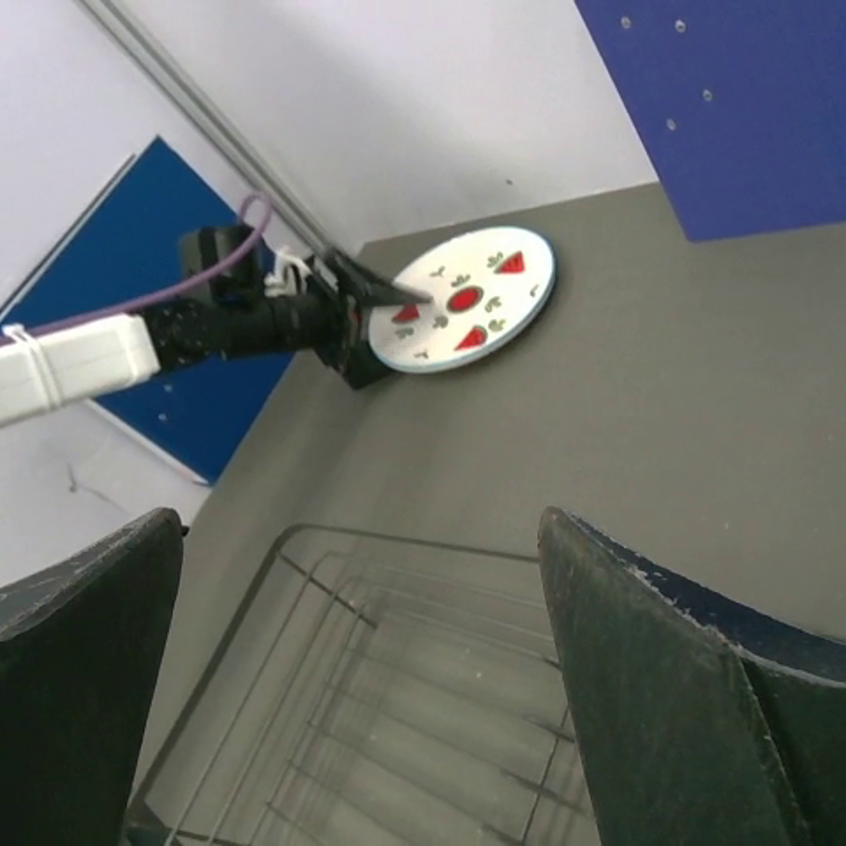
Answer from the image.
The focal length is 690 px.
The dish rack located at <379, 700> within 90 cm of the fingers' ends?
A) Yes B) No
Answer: A
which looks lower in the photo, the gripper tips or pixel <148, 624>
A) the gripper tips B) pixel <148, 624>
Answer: B
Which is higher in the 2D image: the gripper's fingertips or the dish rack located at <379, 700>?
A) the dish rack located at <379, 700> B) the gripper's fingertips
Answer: B
